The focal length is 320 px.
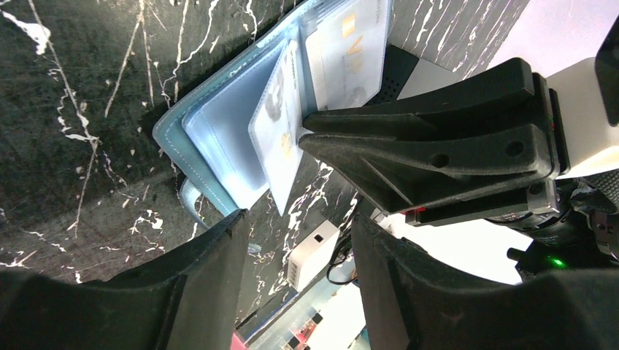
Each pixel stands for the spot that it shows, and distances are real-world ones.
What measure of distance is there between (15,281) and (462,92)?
190 mm

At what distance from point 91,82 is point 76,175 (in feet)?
0.12

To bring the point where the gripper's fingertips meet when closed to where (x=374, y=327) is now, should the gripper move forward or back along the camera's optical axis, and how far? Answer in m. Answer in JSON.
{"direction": "back", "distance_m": 0.051}

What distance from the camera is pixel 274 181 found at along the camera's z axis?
178 millimetres

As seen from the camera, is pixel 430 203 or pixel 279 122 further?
pixel 430 203

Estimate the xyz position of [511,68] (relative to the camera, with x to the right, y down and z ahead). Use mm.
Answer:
(105, -55, 158)

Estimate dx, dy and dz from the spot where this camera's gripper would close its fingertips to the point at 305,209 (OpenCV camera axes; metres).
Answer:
(0.004, 0.015, 0.176)

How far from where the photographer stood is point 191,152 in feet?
0.47

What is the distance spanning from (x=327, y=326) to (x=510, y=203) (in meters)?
1.07

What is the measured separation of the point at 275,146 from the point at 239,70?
44 mm

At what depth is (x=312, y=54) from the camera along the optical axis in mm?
156

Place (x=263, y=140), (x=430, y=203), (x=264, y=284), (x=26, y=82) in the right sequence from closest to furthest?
(x=26, y=82) < (x=263, y=140) < (x=430, y=203) < (x=264, y=284)

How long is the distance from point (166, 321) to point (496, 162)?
0.15m

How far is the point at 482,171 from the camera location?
0.15 m

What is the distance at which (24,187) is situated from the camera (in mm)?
104

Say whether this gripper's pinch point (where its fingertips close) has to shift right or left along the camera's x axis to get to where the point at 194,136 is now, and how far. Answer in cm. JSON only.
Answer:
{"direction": "left", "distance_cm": 4.4}

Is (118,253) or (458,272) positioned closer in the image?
(458,272)

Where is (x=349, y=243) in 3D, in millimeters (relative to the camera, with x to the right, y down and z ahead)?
(87, 124, 603)

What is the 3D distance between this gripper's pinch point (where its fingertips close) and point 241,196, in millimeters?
57

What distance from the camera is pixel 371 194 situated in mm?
210

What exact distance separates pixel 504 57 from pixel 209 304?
701 mm

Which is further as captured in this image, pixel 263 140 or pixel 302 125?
pixel 302 125

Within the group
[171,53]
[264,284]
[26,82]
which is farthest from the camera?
[264,284]

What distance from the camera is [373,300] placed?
0.10m

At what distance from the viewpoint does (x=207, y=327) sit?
8.7 centimetres

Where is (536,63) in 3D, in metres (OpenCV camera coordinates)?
(0.423, -0.208, 0.567)

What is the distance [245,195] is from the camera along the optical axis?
0.20 m
